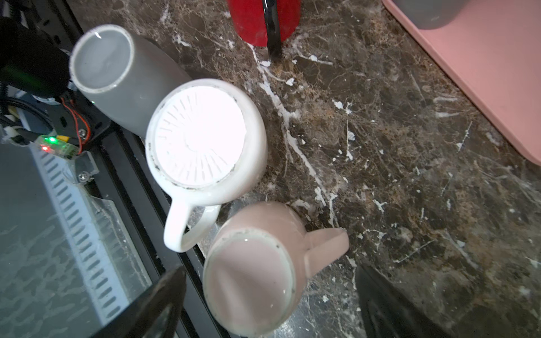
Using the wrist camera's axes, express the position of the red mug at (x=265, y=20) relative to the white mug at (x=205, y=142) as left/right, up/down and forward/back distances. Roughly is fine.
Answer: right: 4 centimeters, up: 12 centimeters and forward: 5 centimeters
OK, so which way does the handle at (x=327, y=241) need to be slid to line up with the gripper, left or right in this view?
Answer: left
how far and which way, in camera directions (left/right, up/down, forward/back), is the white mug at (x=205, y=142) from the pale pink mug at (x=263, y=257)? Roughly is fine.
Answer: left: 4 centimeters, up: 6 centimeters and forward: 3 centimeters
